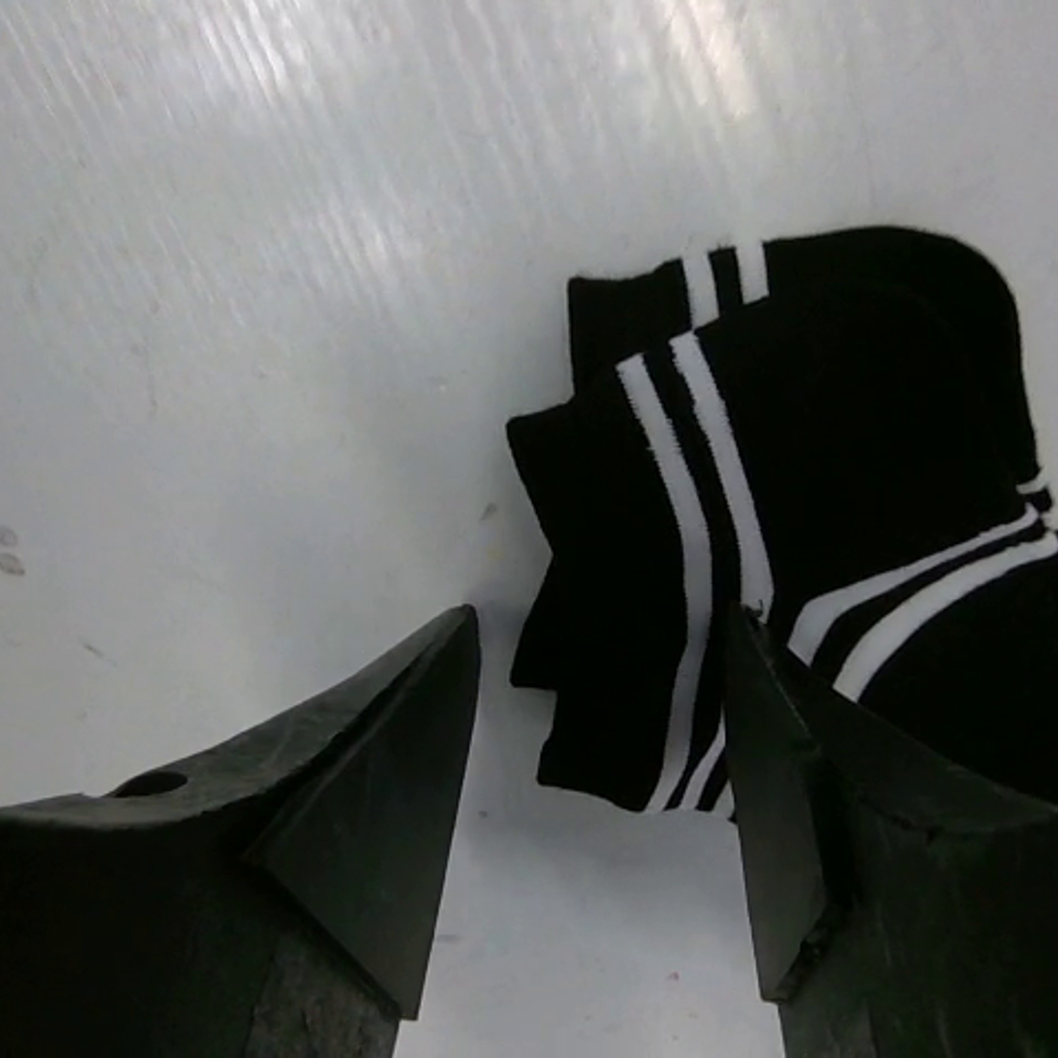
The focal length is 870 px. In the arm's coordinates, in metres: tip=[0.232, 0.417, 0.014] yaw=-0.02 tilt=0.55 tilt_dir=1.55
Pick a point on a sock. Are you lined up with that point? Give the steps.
Sock: at (774, 457)
Going straight down, the gripper lands at: (597, 631)
Error right in the picture ≈ 0.028 m
Error up in the picture ≈ 0.031 m
Picture right, in the arm's axes = (cos(yaw), sin(yaw)) = (cos(-0.02), sin(-0.02)) = (1.000, -0.020)
Picture up, in the arm's axes = (-sin(yaw), cos(yaw)) = (0.020, 1.000)
Move = error right * picture right + error up * picture up = 0.028 * (1.000, -0.020) + 0.031 * (0.020, 1.000) = (0.029, 0.030) m
Goal = tip + move = (0.232, 0.417) + (0.029, 0.030) = (0.261, 0.447) m
Length of the move = sqrt(0.029^2 + 0.030^2) = 0.042 m
Lined up (within 0.02 m)? 0.042 >= 0.02, so no
